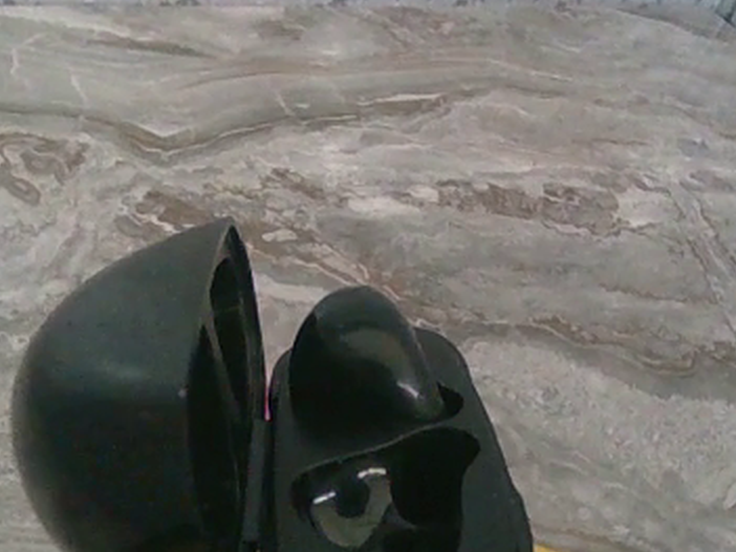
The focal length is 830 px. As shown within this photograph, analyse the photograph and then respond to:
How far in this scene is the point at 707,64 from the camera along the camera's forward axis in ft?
2.291

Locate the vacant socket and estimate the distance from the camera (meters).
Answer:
[372, 504], 0.071 meters

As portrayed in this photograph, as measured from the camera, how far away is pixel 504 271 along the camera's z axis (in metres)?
0.410

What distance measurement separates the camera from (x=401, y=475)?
0.072m

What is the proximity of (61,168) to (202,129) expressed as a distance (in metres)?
0.078

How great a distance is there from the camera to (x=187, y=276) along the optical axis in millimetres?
69

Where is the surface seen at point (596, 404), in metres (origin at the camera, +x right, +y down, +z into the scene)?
(0.101, 0.057, 0.360)

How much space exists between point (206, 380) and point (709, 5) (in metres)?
0.918

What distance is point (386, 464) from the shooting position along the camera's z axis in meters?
0.072

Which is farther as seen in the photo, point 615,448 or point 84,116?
point 84,116

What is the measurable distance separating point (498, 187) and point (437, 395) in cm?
39.6

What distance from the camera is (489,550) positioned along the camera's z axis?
0.060 m

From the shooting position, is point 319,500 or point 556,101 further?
point 556,101

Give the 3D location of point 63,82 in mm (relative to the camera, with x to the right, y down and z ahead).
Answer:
(-154, -97, 420)

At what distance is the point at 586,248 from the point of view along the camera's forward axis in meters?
0.444

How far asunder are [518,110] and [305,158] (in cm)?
17.4

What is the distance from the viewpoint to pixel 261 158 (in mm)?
421

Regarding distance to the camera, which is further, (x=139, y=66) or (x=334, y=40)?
(x=334, y=40)
